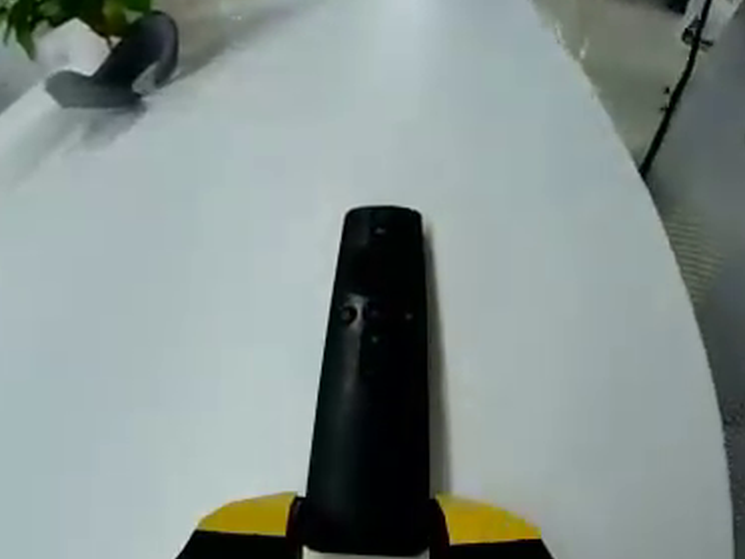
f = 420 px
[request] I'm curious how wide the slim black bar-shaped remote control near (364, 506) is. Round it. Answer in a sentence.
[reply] From the image, the width of the slim black bar-shaped remote control near (364, 506) is estimated at 3 centimeters.
